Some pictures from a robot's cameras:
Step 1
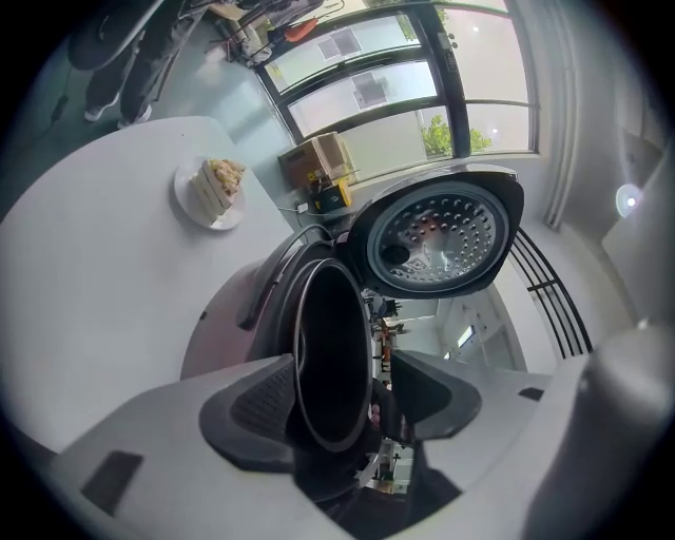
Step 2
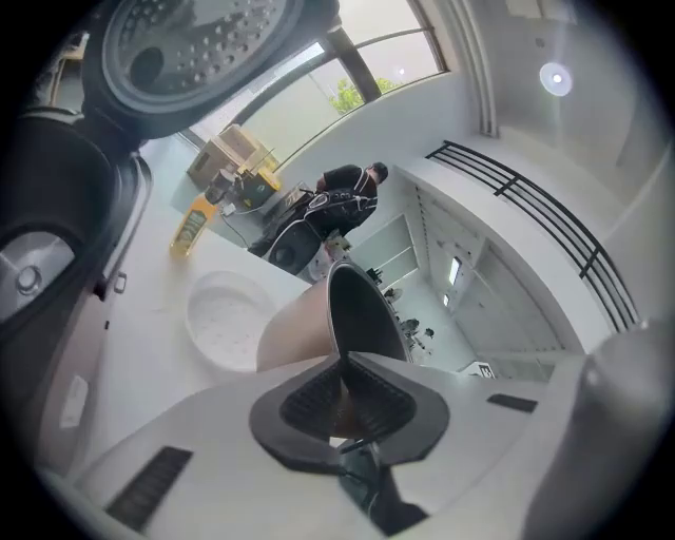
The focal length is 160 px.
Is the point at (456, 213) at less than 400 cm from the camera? yes
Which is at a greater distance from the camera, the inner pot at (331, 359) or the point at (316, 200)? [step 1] The point at (316, 200) is more distant.
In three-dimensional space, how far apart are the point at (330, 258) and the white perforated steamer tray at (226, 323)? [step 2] About 251.6 cm, straight-line.
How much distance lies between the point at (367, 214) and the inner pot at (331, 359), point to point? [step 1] Close to 25.2 cm.
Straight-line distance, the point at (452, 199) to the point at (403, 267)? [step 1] I get 14.3 cm.
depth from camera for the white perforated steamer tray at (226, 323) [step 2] Estimated at 28.0 cm.
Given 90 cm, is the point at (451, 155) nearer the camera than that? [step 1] no
